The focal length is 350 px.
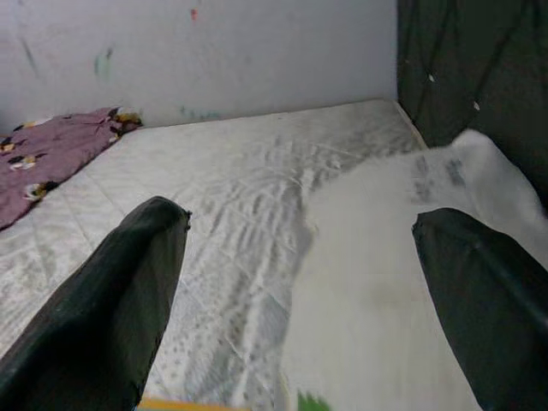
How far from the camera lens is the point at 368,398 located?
0.834 feet

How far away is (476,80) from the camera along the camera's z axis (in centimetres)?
57.5

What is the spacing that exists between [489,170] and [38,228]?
38.43 inches

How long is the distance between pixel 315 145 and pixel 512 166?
62.2cm

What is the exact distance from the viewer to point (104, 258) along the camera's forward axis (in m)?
0.067

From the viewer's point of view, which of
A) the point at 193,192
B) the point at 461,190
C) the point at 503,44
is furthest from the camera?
the point at 193,192

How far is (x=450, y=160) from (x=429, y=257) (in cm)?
44.8

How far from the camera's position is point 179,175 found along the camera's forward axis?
1.014 metres

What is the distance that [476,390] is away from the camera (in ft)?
0.254

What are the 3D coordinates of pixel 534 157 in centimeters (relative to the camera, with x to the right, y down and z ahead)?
(32.2, -5.7, 43.1)

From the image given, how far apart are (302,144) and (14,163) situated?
1070mm

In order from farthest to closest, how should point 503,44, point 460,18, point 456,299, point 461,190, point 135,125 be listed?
point 135,125 > point 460,18 > point 503,44 > point 461,190 > point 456,299

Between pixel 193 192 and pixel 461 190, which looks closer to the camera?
pixel 461 190

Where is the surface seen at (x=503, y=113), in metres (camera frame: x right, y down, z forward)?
(0.329, -0.128, 0.500)

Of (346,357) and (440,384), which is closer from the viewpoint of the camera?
(440,384)

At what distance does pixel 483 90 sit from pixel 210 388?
1.950 feet

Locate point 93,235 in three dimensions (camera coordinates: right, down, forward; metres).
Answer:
(-0.410, 0.073, 0.808)

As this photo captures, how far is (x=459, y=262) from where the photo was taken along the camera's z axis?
81 mm

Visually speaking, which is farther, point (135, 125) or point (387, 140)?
point (135, 125)

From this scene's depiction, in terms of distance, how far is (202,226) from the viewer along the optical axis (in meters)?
0.765

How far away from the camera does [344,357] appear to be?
28.8 cm

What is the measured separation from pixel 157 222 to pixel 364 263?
0.984 ft

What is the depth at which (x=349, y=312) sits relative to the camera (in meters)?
0.317
